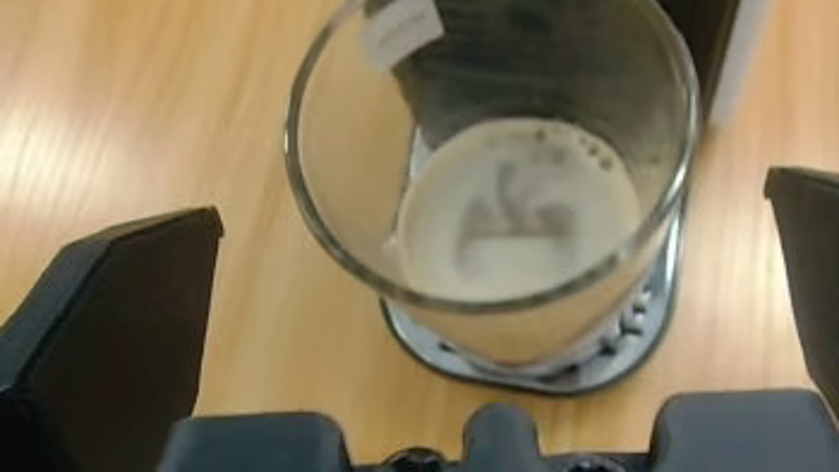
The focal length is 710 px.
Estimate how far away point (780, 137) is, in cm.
22.8
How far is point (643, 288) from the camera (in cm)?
19.0
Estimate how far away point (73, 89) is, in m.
0.273
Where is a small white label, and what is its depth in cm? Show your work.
Location: (406, 25)
Edge pixels: (364, 53), (435, 7)
Size in pixels = √((435 − 364)² + (53 − 7)²) = 85 px
True size ≈ 1.7 cm
Distance from the camera = focal length × true size ÷ size in pixels = 710 × 1.7 ÷ 85 = 14.2 cm
